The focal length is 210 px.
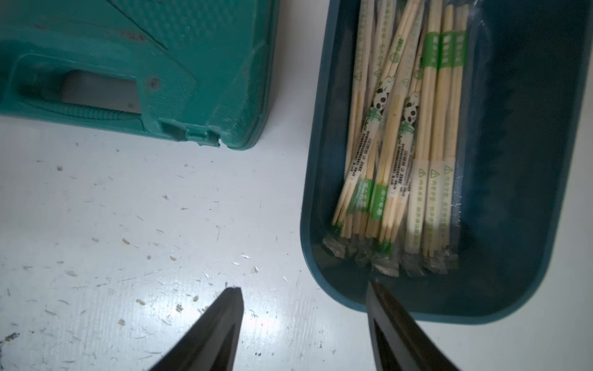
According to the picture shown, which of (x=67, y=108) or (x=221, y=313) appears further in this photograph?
(x=67, y=108)

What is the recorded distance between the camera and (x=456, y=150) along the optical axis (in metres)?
0.193

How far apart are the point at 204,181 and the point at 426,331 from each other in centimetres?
25.1

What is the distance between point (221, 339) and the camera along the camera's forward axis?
82 millimetres

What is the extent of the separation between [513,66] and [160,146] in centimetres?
30.7

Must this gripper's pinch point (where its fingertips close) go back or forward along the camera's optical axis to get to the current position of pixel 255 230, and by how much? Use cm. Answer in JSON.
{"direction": "forward", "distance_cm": 9.3}

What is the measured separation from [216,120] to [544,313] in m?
0.354

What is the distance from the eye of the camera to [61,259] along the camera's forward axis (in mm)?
177

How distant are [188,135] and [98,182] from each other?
0.356ft

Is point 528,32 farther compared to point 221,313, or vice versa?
point 528,32

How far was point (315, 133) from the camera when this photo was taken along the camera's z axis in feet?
0.400

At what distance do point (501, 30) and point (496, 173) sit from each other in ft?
0.394

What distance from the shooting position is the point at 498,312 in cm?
13.6

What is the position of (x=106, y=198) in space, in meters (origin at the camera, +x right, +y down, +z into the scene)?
(-0.167, 0.013, 0.178)

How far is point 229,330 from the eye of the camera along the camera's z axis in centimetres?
8.8

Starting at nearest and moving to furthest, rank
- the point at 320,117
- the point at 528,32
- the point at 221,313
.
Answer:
the point at 221,313
the point at 320,117
the point at 528,32

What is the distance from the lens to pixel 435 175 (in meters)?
0.189

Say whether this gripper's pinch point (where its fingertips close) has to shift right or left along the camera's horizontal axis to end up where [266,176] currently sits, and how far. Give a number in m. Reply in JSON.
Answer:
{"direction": "left", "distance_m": 0.031}

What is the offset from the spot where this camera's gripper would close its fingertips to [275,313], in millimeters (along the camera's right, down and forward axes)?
(-24, 63, 98)

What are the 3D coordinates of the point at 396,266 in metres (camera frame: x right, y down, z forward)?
(0.085, 0.069, 0.184)

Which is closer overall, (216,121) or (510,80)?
(216,121)

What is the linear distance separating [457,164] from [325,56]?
6.34 inches

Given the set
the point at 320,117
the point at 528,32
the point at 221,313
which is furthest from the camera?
the point at 528,32

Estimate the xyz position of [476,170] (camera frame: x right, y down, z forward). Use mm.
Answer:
(163, -10, 193)

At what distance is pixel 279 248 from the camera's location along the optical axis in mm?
191

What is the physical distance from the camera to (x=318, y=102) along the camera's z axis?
0.122m

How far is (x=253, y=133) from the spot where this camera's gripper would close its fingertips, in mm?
105
